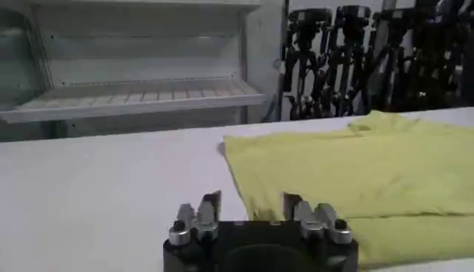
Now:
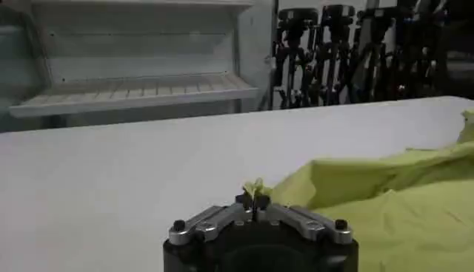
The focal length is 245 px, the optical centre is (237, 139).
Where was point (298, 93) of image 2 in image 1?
[309, 99]
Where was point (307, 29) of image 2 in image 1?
[320, 31]
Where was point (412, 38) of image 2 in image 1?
[433, 41]
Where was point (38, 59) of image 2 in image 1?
[38, 62]
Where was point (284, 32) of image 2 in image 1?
[295, 34]
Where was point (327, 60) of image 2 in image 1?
[340, 65]
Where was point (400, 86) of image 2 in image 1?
[420, 93]
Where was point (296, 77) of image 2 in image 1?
[307, 82]
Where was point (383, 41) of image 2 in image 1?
[401, 45]
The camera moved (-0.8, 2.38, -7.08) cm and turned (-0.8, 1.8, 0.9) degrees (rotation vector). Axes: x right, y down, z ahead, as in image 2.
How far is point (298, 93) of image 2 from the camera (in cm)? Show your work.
Match in image 1: (309, 99)
Lens distortion: small
Corrected for the turn = (309, 99) rotated by (0.8, -1.8, -0.9) degrees = (300, 95)
Disparity in x = 300 - 298 = 2 px, too small to triangulate
Depth by eye ≈ 120.6 cm
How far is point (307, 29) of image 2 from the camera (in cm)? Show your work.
Match in image 1: (320, 31)
Lens distortion: small
Corrected for the turn = (320, 31) rotated by (0.8, -1.8, -0.9) degrees = (310, 27)
Disparity in x = 310 - 307 = 3 px, too small to triangulate
Depth by eye ≈ 111.9 cm
